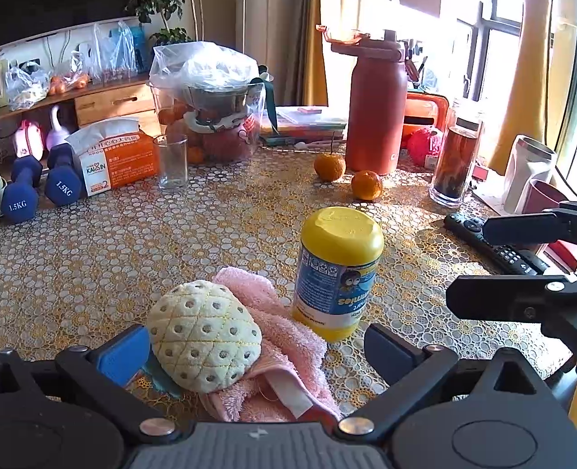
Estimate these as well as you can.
Length of the straight line joining the point at x=191, y=458 and the orange-and-white tissue box at x=115, y=157?
20.1 inches
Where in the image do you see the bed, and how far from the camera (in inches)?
This image doesn't seem to have a bed in it.
